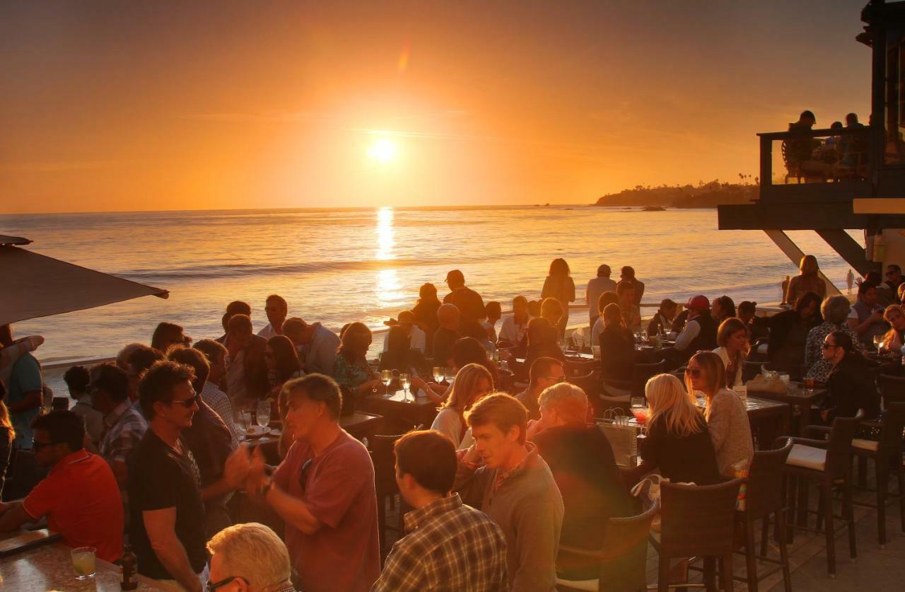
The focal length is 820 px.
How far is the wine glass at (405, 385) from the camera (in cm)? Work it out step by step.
Edge pixels: (403, 373), (408, 402)
Actual span ≈ 27.1 cm
Span in pixels = √((408 - 403)² + (402 - 373)²) = 29 px
Distance = focal length · actual span / span in pixels = 820 · 27.1 / 29 = 766.3 cm
